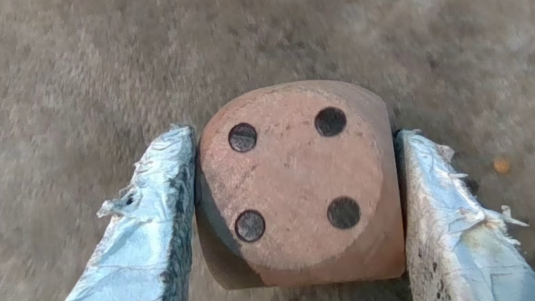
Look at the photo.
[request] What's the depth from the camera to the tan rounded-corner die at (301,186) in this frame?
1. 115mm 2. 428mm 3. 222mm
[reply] 1. 115mm
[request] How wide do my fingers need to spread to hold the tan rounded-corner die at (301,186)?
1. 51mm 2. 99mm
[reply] 1. 51mm
